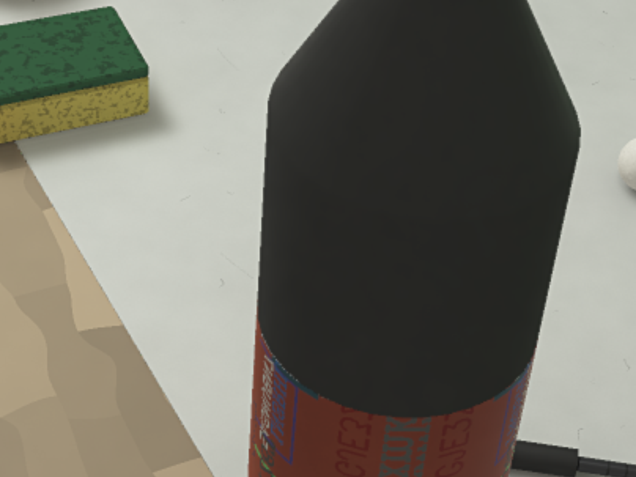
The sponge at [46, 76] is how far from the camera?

approximately 786 mm

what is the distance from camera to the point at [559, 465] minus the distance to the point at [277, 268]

approximately 188 mm

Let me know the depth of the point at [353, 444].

approximately 485 mm

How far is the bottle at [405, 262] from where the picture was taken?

approximately 432 mm

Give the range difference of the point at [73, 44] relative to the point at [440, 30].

approximately 397 mm

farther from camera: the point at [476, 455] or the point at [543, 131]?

the point at [476, 455]

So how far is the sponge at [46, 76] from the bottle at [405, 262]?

approximately 394 mm

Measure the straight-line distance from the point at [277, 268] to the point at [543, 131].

approximately 88 mm

